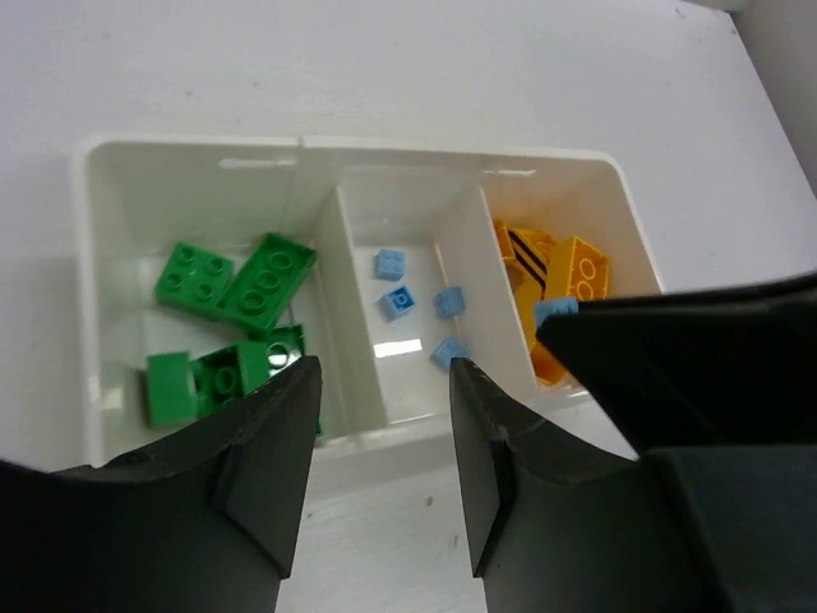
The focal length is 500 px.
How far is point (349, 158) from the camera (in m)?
0.242
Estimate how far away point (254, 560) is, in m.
0.085
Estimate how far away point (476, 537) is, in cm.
10.4
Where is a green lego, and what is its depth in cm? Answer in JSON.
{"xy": [271, 277], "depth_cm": 28.1}
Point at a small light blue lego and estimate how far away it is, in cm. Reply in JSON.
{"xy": [398, 300], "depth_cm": 31.3}
